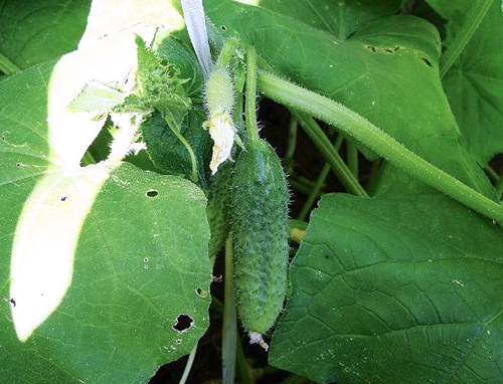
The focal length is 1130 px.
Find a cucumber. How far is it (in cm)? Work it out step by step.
Position in the image: (260, 235)
Edge pixels: (260, 139), (260, 332)
Apparent size = 332 - 139 = 193 px
Physical size ~ 9.3 cm
Depth = focal length * physical size / apparent size = 1130 * 9.3 / 193 = 54.5 cm
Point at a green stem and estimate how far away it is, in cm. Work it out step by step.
Position in the image: (252, 96)
Edge pixels: (250, 45), (252, 141)
Apparent size = sqrt((252 - 250)**2 + (141 - 45)**2) = 96 px
Physical size ~ 4.6 cm
Depth = focal length * physical size / apparent size = 1130 * 4.6 / 96 = 54.1 cm
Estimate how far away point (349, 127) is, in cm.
56.7
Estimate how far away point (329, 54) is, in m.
0.625
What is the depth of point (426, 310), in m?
0.578
